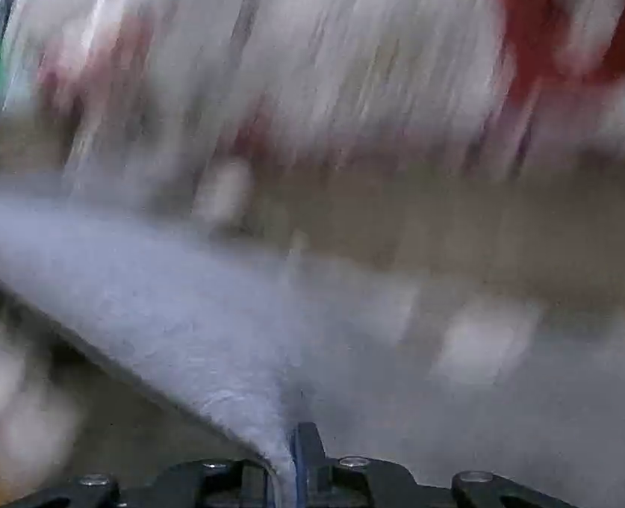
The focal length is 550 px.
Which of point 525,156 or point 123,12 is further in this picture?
point 123,12

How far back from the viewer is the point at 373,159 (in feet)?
2.381

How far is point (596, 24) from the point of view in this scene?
446mm

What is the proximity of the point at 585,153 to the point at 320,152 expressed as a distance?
0.377m

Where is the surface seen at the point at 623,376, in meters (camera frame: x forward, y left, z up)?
(0.452, -0.281, -0.101)

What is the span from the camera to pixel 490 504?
0.080 m

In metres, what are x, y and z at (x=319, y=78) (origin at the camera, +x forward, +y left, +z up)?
(0.735, -0.012, 0.234)

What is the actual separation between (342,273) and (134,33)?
2.130 ft

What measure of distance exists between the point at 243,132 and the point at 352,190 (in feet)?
0.763

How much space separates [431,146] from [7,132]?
0.843 metres

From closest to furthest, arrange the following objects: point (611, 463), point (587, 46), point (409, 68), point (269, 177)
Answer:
point (611, 463)
point (587, 46)
point (409, 68)
point (269, 177)

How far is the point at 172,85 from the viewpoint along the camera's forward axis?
3.338ft

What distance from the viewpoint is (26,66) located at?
1.033 m

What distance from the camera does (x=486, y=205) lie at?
625mm

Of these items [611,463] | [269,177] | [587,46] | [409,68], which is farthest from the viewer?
[269,177]

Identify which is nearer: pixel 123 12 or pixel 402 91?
pixel 402 91

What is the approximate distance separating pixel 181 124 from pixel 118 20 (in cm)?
31.8

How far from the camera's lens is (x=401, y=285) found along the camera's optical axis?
2.408 ft

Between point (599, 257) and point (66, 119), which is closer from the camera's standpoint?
point (599, 257)

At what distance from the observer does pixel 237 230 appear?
707 millimetres

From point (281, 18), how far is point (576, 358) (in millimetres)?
580

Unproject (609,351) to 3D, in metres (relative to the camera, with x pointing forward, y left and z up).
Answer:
(0.492, -0.287, -0.084)

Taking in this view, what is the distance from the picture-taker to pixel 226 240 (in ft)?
2.310
